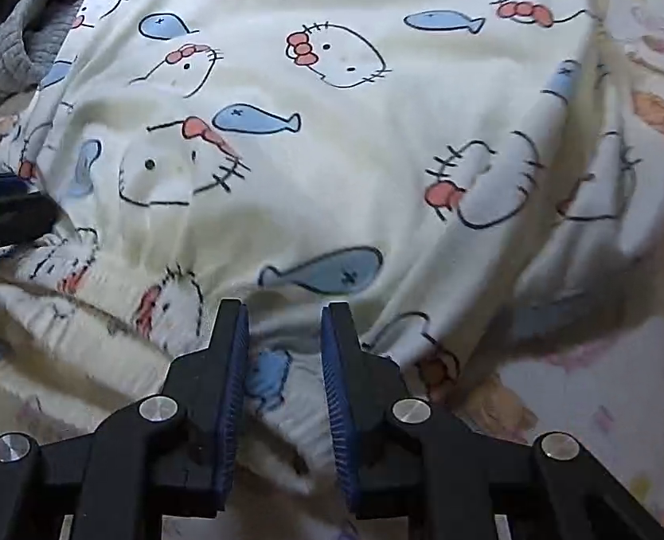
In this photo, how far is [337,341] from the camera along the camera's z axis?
0.106m

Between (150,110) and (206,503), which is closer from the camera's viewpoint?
(206,503)

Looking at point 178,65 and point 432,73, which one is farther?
point 178,65

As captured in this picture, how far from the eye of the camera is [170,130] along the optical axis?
6.08 inches

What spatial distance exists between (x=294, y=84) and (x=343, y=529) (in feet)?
0.475

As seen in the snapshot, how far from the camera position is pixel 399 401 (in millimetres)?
89

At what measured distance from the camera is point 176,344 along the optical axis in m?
0.128

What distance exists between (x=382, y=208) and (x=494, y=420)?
6.7 cm

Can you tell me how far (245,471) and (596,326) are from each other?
10.6cm

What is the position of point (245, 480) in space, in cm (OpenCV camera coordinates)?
(-2.2, 6.0, 12.7)

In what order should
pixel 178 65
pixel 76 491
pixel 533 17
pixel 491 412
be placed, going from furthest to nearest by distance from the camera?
pixel 178 65, pixel 533 17, pixel 491 412, pixel 76 491

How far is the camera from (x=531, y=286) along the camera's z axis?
123mm

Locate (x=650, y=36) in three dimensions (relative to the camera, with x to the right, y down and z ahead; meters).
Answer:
(0.174, -0.113, 0.197)

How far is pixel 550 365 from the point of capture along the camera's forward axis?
0.126 meters

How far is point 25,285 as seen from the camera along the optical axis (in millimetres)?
149

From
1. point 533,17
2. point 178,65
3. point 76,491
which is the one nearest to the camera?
point 76,491

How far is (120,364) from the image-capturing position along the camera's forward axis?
0.131 meters

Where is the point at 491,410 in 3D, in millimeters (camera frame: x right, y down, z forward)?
(43, 39, 124)

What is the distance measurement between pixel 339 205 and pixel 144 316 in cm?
6.5

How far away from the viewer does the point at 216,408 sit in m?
0.084

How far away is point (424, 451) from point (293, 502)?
0.063m

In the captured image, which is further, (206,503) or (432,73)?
(432,73)

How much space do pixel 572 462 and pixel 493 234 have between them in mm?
66
